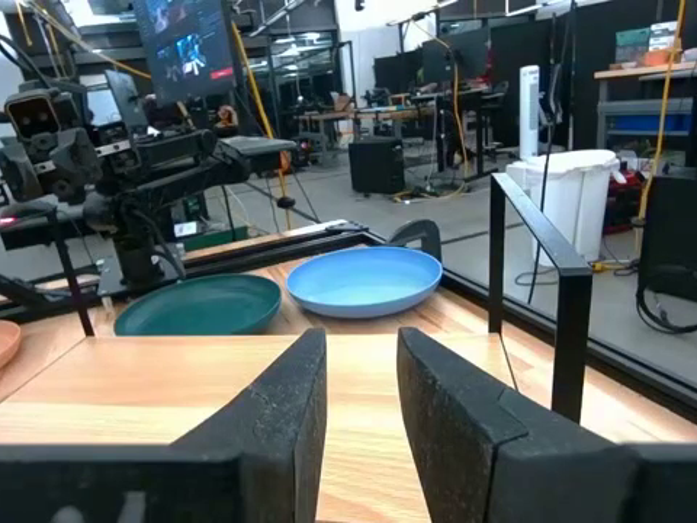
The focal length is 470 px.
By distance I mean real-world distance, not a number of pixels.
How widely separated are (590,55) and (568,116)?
0.456m

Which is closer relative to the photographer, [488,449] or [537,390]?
[488,449]

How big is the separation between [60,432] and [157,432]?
7.5 centimetres

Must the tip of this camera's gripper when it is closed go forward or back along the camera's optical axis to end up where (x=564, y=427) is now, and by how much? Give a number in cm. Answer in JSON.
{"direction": "back", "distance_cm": 4.5}

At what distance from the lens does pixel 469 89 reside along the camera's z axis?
3.999m

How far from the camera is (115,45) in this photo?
13.335 ft

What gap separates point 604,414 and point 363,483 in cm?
21.8

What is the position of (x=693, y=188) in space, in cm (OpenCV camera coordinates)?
(129.5, -27.6, 184.2)

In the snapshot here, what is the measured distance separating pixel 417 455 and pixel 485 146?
14.691 feet

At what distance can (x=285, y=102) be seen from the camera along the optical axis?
4.634 m

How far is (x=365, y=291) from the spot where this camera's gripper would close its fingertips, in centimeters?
50.5

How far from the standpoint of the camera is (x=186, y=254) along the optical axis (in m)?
0.791

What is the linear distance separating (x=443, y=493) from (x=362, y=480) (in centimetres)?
21.6

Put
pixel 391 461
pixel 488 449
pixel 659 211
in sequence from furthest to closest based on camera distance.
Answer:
pixel 659 211 → pixel 391 461 → pixel 488 449

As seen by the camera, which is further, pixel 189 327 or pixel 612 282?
pixel 612 282

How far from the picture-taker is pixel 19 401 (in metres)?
0.369

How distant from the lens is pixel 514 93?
4095 mm

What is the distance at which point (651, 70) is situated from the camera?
2.978m

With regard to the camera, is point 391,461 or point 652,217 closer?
point 391,461

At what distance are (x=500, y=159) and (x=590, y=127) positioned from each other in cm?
76.7

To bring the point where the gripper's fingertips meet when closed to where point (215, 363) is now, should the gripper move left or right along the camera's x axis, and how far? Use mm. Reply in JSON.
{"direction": "left", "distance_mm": 121}

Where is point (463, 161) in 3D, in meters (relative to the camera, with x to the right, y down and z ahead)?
(0.996, -0.864, 4.174)

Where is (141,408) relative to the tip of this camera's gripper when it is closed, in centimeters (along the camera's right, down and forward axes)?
(-16.4, 9.4, 24.5)

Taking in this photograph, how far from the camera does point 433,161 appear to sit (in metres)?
4.330

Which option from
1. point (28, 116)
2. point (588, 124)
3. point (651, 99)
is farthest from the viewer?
point (588, 124)

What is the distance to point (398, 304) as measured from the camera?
532 millimetres

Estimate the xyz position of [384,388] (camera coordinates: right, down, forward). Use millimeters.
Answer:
(26, 96, 359)
